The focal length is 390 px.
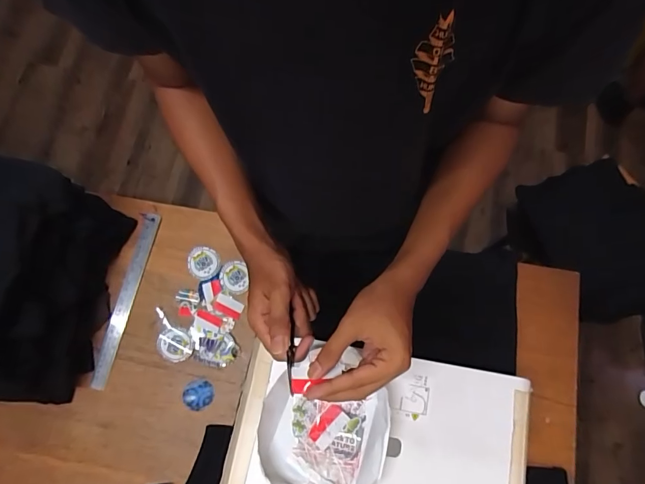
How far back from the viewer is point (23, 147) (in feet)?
5.701

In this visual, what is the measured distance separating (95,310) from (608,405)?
1.757m

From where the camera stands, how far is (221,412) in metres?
0.709

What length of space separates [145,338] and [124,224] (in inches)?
8.61

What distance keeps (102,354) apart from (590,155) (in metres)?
1.833

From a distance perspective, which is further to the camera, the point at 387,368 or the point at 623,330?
the point at 623,330

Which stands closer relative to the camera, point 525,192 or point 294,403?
point 294,403

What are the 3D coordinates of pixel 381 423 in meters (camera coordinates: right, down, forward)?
(0.076, 0.231, 0.495)

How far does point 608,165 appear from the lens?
1.007 metres

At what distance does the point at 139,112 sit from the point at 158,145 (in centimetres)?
19.3

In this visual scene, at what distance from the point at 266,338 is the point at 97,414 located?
1.617 feet

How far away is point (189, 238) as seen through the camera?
2.633 ft

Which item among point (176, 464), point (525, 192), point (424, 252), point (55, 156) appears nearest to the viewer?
point (424, 252)

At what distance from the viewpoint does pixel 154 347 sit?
29.30 inches

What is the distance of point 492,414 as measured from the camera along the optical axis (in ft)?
1.759

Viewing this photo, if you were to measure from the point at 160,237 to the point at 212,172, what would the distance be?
379mm

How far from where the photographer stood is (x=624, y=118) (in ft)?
5.429

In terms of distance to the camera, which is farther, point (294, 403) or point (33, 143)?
point (33, 143)

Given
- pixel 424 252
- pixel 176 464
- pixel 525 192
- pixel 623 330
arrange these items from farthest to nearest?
pixel 623 330, pixel 525 192, pixel 176 464, pixel 424 252

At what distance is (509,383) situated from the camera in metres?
0.543

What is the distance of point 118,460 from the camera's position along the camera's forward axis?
0.681 meters

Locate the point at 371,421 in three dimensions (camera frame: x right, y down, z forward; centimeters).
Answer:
(6.7, 24.0, 52.2)

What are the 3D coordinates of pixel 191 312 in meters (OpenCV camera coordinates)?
(-0.243, 0.132, 0.753)
